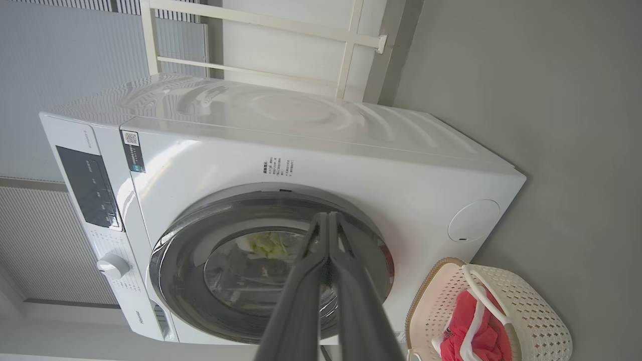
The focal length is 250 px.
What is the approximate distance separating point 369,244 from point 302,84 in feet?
2.910

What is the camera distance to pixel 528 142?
461mm

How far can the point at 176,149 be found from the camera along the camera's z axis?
1.143 ft

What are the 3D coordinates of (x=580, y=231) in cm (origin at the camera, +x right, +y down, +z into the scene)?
(40.2, 7.8, 36.1)

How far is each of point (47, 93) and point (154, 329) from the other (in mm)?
1116

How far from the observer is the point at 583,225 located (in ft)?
1.176

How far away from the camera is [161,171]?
0.365m

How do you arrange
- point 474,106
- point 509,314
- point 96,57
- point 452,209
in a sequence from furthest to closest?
point 96,57, point 474,106, point 452,209, point 509,314

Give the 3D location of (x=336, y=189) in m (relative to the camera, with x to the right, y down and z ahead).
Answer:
(0.027, 0.013, 0.405)

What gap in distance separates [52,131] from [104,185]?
9.8 cm

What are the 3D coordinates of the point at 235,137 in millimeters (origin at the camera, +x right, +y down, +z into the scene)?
(-123, -63, 355)

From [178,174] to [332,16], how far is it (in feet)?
2.904

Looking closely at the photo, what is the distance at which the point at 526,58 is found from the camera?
0.479 m

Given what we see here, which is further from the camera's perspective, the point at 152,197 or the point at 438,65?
the point at 438,65

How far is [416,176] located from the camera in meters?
0.408

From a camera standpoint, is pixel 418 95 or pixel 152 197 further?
pixel 418 95

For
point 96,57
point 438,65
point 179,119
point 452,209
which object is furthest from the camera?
point 96,57

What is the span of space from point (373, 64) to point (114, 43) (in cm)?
105.2

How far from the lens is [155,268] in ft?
1.312

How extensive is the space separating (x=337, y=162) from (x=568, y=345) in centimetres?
40.7

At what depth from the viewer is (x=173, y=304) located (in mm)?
450

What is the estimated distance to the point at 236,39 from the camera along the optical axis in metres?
0.977

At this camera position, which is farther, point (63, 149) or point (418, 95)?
point (418, 95)
